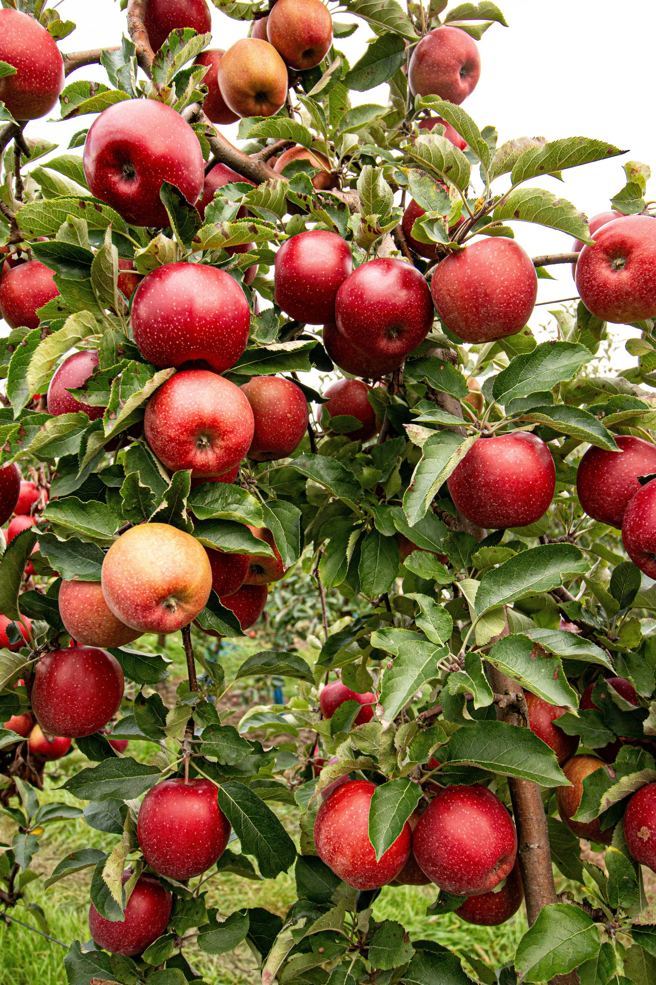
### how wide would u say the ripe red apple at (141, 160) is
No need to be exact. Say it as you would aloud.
seventy-seven millimetres

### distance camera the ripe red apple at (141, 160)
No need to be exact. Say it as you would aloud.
five hundred eighty-six millimetres

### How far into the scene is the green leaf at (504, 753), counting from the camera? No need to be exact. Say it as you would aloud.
five hundred ninety-eight millimetres

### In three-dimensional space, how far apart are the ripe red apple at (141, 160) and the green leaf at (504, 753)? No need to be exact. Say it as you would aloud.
four hundred forty-six millimetres

